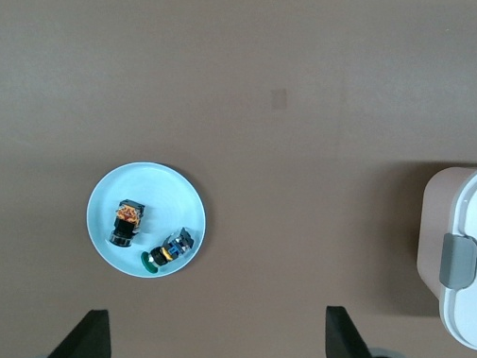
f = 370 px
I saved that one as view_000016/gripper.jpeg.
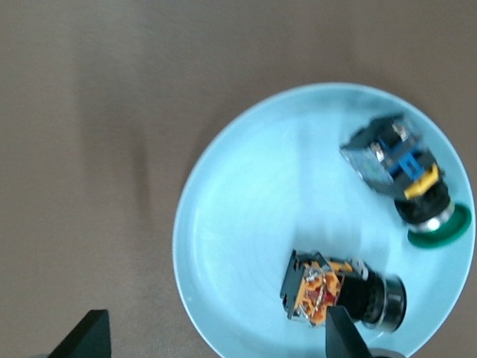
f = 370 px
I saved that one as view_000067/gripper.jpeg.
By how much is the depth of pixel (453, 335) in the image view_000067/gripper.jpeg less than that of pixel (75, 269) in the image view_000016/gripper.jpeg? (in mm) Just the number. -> 351
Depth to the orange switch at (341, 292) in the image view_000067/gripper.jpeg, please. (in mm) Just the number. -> 205
